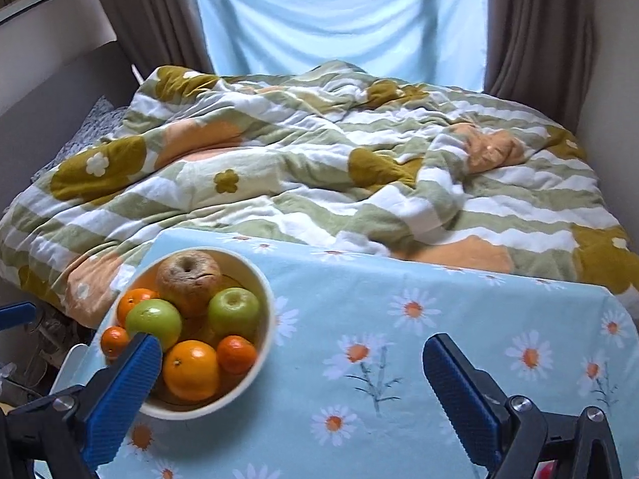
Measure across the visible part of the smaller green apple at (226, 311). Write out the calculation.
Physical span ~ 4.9 cm
Edges: (207, 311), (259, 312)
Span in pixels = sqrt((259 - 207)**2 + (312 - 311)**2) = 52 px
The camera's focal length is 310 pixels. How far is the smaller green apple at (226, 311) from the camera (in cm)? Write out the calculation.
Depth = focal length * physical span / span in pixels = 310 * 4.9 / 52 = 29.2 cm
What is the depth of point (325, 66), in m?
1.10
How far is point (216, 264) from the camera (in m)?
0.32
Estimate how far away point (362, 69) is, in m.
1.11
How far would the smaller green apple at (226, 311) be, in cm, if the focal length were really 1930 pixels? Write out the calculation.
Depth = focal length * physical span / span in pixels = 1930 * 4.9 / 52 = 181.9 cm
